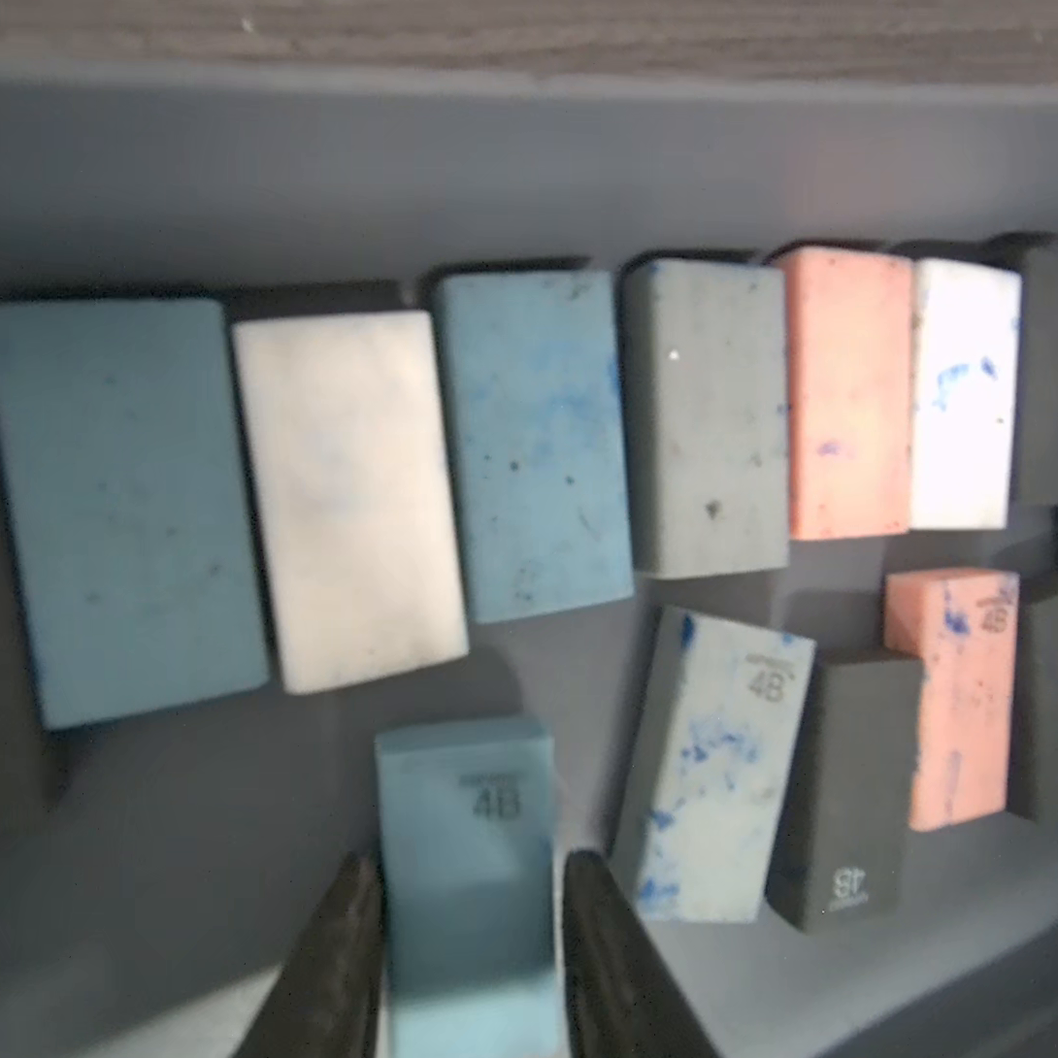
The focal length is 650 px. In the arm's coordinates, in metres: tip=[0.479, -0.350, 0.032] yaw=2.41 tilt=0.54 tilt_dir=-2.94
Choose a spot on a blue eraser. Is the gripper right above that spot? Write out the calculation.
Blue eraser: pixel (466, 894)
Going straight down, the gripper lands at: (462, 894)
Offset right in the image ≈ -0.002 m
Offset up in the image ≈ 0.005 m
Image right, in the arm's axes = (cos(yaw), sin(yaw)) = (cos(2.41), sin(2.41)) = (-0.744, 0.668)
Image up, in the arm's axes = (-sin(yaw), cos(yaw)) = (-0.668, -0.744)
Move = offset right * image right + offset up * image up = -0.002 * (-0.744, 0.668) + 0.005 * (-0.668, -0.744) = (-0.002, -0.005) m
Goal = tip + move = (0.479, -0.350) + (-0.002, -0.005) = (0.477, -0.355) m
Length of the move = sqrt((-0.002)^2 + (-0.005)^2) = 0.005 m
Lined up (within 0.02 m)? 0.005 < 0.02, so yes
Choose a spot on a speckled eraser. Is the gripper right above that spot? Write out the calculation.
Speckled eraser: pixel (713, 763)
Going straight down, the gripper lands at: (462, 894)
Offset right in the image ≈ 0.039 m
Offset up in the image ≈ 0.015 m
Image right, in the arm's axes = (cos(yaw), sin(yaw)) = (cos(2.41), sin(2.41)) = (-0.744, 0.668)
Image up, in the arm's axes = (-sin(yaw), cos(yaw)) = (-0.668, -0.744)
Move = offset right * image right + offset up * image up = 0.039 * (-0.744, 0.668) + 0.015 * (-0.668, -0.744) = (-0.039, 0.015) m
Goal = tip + move = (0.479, -0.350) + (-0.039, 0.015) = (0.440, -0.335) m
Length of the move = sqrt((-0.039)^2 + 0.015^2) = 0.042 m
Lined up (within 0.02 m)? 0.042 >= 0.02, so no
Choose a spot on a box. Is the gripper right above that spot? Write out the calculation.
Box: pixel (117, 874)
Going straight down, the gripper lands at: (462, 894)
Offset right in the image ≈ -0.046 m
Offset up in the image ≈ 0.007 m
Image right, in the arm's axes = (cos(yaw), sin(yaw)) = (cos(2.41), sin(2.41)) = (-0.744, 0.668)
Image up, in the arm's axes = (-sin(yaw), cos(yaw)) = (-0.668, -0.744)
Move = offset right * image right + offset up * image up = -0.046 * (-0.744, 0.668) + 0.007 * (-0.668, -0.744) = (0.030, -0.036) m
Goal = tip + move = (0.479, -0.350) + (0.030, -0.036) = (0.509, -0.386) m
Length of the move = sqrt(0.030^2 + (-0.036)^2) = 0.047 m
Lined up (within 0.02 m)? 0.047 >= 0.02, so no
